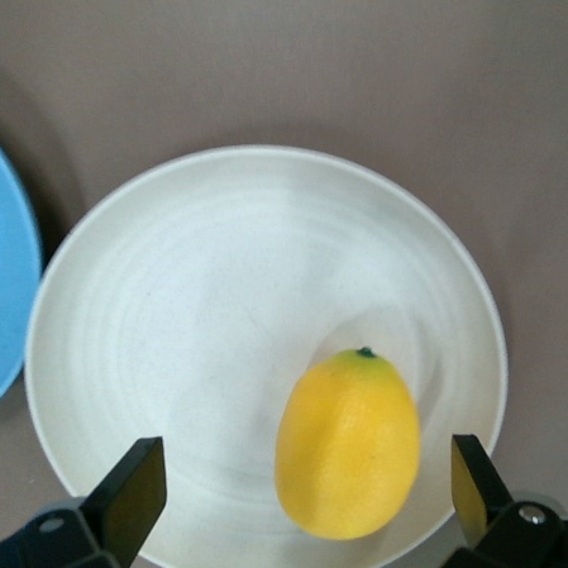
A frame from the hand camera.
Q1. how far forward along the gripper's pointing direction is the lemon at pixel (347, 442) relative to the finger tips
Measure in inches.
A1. 0.9

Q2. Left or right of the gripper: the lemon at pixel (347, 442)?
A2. right

